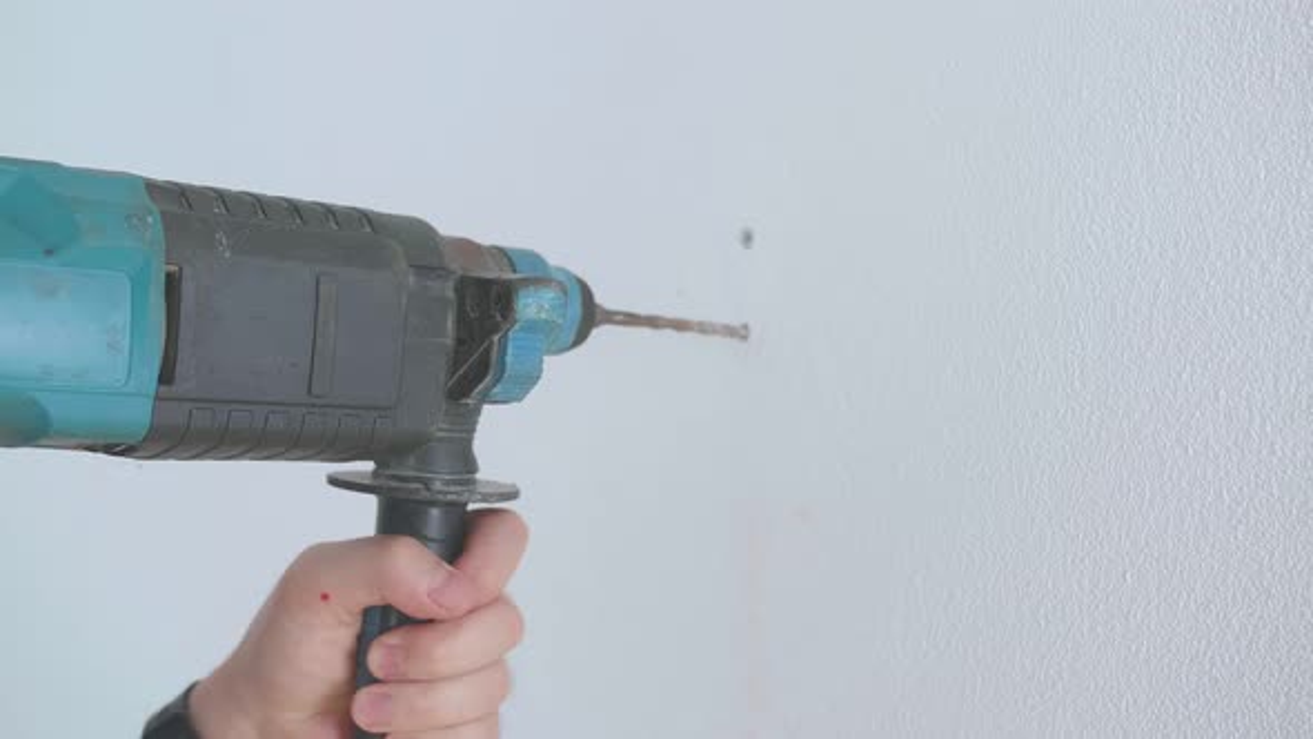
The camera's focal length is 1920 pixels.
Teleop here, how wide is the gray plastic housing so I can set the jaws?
5 in, roughly.
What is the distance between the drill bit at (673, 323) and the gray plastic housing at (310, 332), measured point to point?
Best guess: 9 in.
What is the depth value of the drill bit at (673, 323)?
Its depth is about 35 in.
